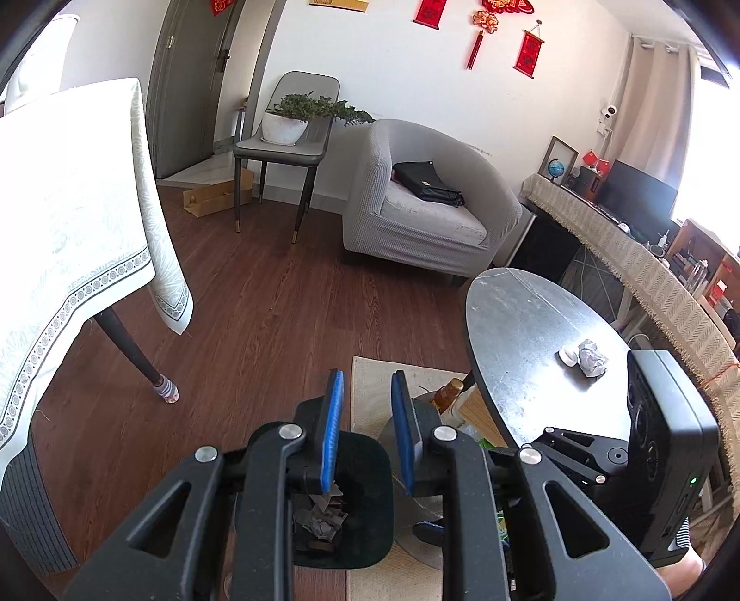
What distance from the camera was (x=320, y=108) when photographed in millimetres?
1063

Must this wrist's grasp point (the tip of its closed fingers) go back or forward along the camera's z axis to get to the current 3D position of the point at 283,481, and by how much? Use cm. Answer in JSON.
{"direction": "back", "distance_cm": 7.3}

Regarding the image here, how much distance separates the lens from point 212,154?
6.952 ft

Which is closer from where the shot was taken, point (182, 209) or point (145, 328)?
point (145, 328)

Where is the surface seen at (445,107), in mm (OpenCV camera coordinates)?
(436, -1108, 1257)

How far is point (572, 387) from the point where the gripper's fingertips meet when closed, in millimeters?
290

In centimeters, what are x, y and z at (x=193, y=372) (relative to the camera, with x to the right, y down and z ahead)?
(-49.0, 18.6, 67.9)

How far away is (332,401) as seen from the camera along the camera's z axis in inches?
3.74

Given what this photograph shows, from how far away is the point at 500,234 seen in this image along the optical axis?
1110 millimetres

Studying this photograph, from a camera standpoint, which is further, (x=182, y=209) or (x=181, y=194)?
(x=181, y=194)

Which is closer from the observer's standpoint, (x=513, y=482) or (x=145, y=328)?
(x=513, y=482)

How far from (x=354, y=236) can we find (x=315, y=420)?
43.11 inches

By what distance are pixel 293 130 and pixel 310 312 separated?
823 millimetres

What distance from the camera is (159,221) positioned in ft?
1.039

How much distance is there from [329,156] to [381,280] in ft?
2.659

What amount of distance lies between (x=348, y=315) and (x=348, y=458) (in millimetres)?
623

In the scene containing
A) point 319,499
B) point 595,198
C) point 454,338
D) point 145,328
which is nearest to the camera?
point 319,499

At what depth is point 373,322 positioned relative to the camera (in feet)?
3.410

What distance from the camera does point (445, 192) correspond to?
1.195 metres

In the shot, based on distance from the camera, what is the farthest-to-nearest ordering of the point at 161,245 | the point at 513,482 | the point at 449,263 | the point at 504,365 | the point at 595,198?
the point at 595,198 > the point at 449,263 > the point at 161,245 > the point at 504,365 > the point at 513,482

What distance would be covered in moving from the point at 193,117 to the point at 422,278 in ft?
7.146

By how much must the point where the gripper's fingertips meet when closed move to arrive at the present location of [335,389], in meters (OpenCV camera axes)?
(-0.012, -0.004, -0.029)

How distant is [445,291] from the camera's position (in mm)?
1339

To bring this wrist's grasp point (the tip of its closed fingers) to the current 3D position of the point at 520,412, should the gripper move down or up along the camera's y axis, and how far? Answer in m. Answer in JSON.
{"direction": "down", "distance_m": 0.063}

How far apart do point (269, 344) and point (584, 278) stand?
1.820m

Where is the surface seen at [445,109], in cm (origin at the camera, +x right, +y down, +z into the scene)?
(43.4, -109.9, 126.4)

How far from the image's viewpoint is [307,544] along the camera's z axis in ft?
1.420
